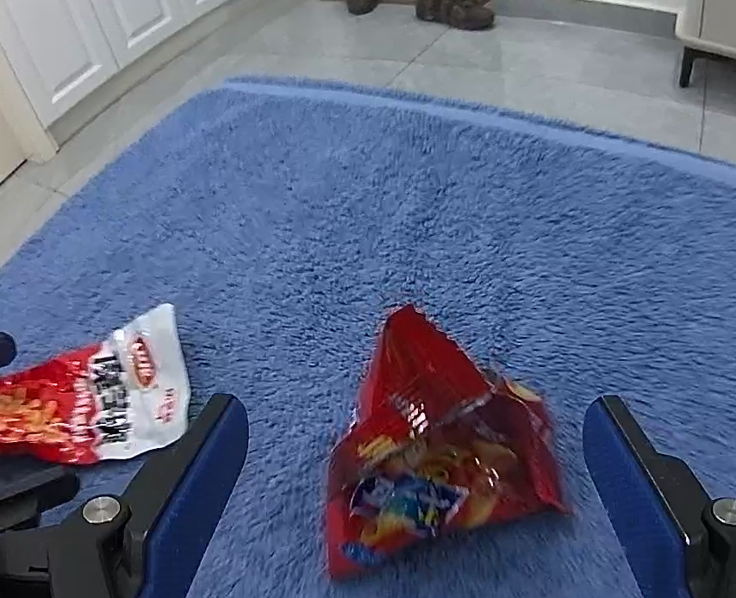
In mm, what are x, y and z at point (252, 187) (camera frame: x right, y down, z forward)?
(-67, -62, 294)

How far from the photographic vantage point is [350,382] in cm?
20.1

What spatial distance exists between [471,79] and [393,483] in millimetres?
1290

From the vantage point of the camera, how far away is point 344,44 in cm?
156.6

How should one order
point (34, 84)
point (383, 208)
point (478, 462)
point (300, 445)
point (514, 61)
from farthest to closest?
point (34, 84) → point (514, 61) → point (383, 208) → point (300, 445) → point (478, 462)

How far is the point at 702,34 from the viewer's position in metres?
0.922

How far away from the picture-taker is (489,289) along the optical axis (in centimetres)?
21.4

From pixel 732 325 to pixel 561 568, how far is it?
0.382ft

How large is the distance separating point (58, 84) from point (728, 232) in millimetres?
1896

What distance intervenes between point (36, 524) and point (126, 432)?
0.058 m

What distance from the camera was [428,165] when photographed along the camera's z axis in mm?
272

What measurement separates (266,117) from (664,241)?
0.260 metres

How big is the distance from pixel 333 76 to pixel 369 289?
53.59 inches

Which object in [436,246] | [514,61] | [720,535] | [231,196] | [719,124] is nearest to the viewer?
[720,535]

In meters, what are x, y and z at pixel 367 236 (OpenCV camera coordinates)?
(0.000, -0.029, 0.249)

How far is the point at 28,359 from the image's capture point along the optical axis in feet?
0.808

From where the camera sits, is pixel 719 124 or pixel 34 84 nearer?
pixel 719 124

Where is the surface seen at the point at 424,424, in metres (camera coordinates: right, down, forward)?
(0.014, 0.031, 0.130)

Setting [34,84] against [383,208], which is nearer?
[383,208]

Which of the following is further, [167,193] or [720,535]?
[167,193]

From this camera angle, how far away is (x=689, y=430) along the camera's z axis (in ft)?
0.511

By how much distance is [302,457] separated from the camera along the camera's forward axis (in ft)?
0.607

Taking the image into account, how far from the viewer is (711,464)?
146 millimetres
